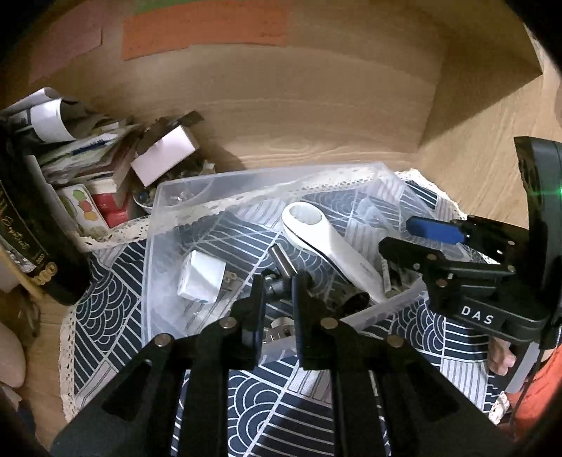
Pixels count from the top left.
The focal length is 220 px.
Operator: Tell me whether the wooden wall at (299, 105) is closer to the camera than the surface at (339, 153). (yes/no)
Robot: Yes.
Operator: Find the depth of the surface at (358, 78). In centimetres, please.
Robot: It's 24.8 cm away.
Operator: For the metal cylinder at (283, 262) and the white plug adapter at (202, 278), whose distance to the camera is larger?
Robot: I'd go with the metal cylinder.
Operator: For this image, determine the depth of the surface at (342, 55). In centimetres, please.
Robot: The surface at (342, 55) sits about 21.8 cm away.
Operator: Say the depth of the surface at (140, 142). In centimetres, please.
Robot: It's about 16.8 cm away.
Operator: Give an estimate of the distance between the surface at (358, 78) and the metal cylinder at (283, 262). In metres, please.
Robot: ~0.281 m
